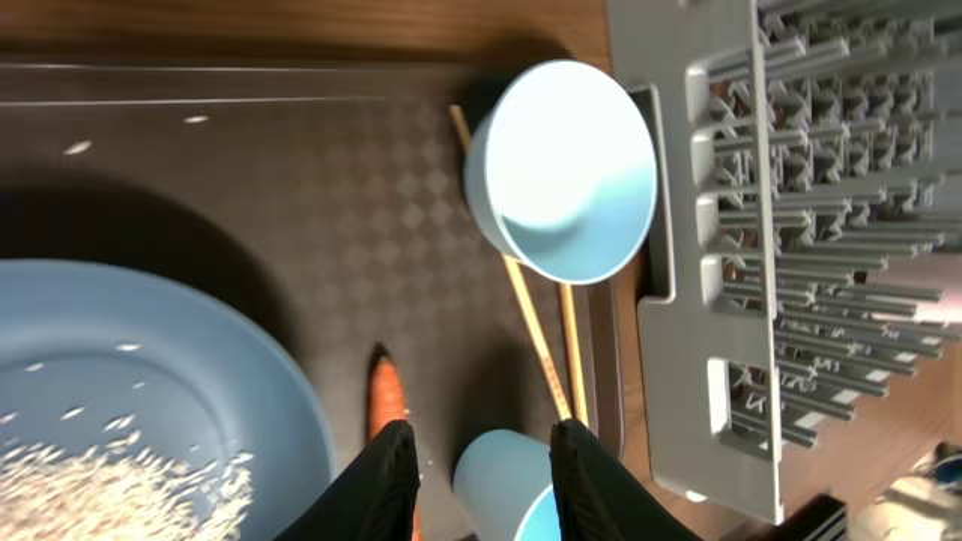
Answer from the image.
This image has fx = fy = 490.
From the camera's view, compared with the light-blue bowl located at (559, 167), is the rice located at (92, 496) right or left?

left

would the light-blue bowl located at (559, 167) travel farther from the camera or closer to it on its way to the rice located at (92, 496)?

closer

With respect to the picture, does the light-blue bowl located at (559, 167) head down or up to reach the rice located at (92, 496)?

down

